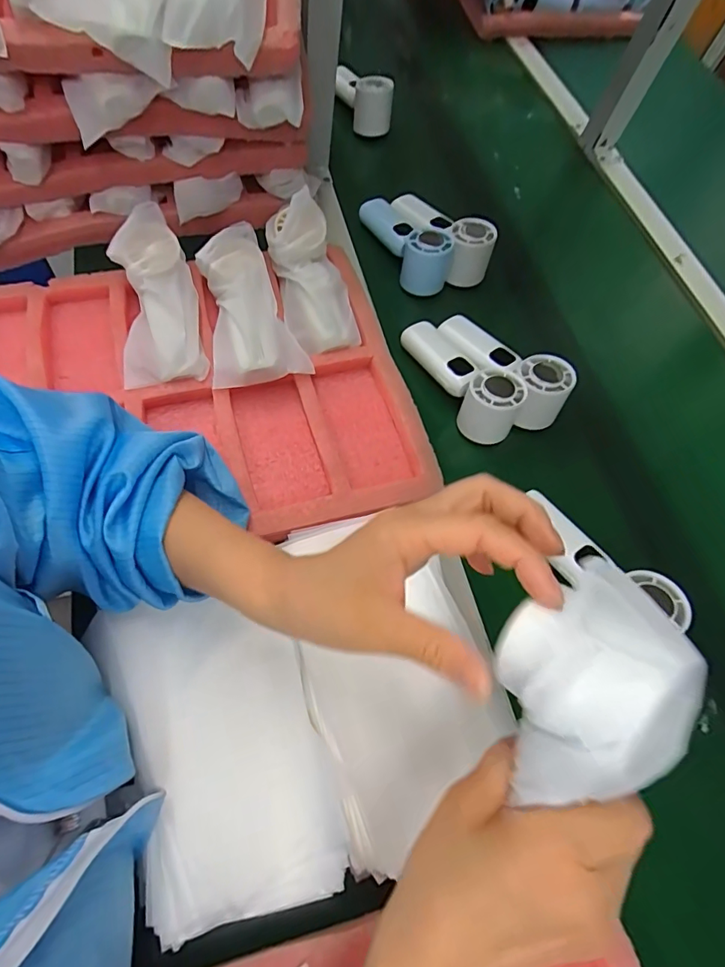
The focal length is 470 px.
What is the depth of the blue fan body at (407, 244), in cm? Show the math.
Endpoints: (375, 198), (435, 295)
True size: about 13.9 cm
Apparent size = sqrt((435 - 375)^2 + (295 - 198)^2) = 114 px
Depth = focal length * true size / apparent size = 470 * 13.9 / 114 = 57.3 cm
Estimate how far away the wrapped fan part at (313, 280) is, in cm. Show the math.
Endpoints: (295, 193), (341, 348)
True size: about 16.7 cm
Apparent size = sqrt((341 - 295)^2 + (348 - 193)^2) = 162 px
Depth = focal length * true size / apparent size = 470 * 16.7 / 162 = 48.5 cm
